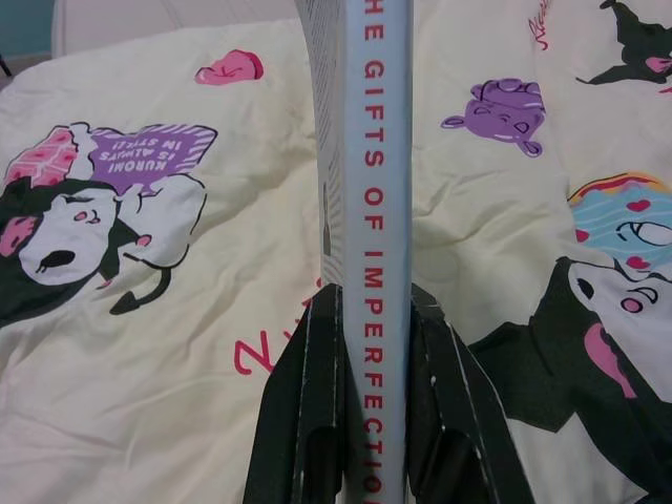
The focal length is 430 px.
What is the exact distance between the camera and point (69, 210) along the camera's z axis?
1.059ft

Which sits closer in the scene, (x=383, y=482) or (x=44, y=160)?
(x=383, y=482)

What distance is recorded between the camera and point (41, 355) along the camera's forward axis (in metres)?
0.255

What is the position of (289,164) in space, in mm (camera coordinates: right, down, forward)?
(-44, -79, 390)

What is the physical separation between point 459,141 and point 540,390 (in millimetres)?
256

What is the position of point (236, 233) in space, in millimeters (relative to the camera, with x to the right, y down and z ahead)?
(-75, -13, 320)

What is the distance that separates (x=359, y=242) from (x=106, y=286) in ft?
0.821

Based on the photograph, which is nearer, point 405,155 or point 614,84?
point 405,155

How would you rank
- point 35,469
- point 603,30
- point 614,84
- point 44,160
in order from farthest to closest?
point 603,30 > point 614,84 > point 44,160 > point 35,469

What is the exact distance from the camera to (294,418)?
66 mm

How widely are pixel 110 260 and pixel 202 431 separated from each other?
0.136 meters

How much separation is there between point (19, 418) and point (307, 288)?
0.574ft

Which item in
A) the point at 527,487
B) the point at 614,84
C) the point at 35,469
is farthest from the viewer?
the point at 614,84

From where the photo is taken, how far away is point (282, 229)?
327 millimetres

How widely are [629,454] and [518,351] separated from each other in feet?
0.208

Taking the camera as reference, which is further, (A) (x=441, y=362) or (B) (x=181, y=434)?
(B) (x=181, y=434)

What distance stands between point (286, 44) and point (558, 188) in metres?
0.335

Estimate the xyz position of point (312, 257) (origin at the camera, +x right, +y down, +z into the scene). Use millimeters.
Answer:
(-19, 5, 310)

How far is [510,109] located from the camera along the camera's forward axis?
42.9 centimetres

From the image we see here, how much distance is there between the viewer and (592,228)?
1.044 ft

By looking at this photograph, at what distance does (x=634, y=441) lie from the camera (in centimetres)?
20.1

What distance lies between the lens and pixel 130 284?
0.276m

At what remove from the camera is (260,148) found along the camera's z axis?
383mm
